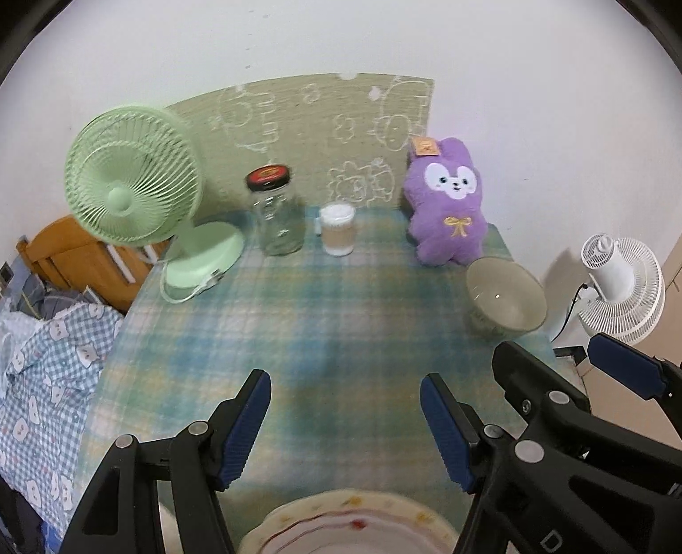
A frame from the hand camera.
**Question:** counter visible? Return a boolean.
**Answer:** True

